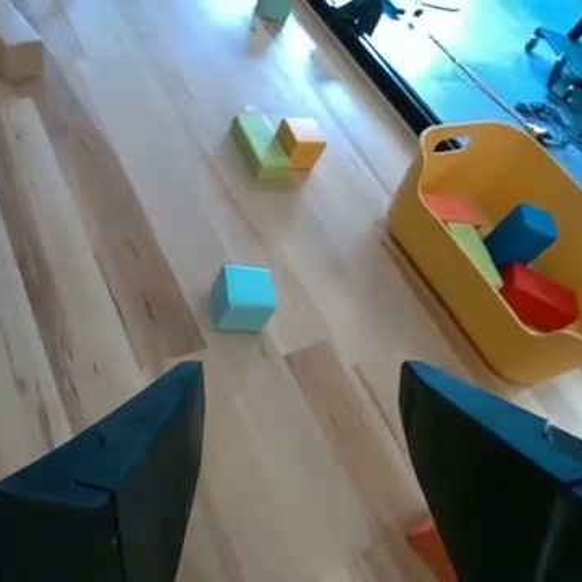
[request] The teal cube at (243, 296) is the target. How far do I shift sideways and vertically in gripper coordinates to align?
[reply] 0.020m left and 0.054m down
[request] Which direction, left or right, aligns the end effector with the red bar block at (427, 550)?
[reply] Right
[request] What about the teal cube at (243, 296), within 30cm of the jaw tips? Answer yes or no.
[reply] Yes
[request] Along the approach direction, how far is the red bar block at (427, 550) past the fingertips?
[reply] Approx. 0.117m
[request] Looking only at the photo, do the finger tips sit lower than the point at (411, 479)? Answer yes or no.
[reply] No
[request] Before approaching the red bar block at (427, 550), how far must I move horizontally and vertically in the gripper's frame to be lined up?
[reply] 0.079m right and 0.171m down
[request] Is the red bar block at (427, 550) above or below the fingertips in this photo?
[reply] Below
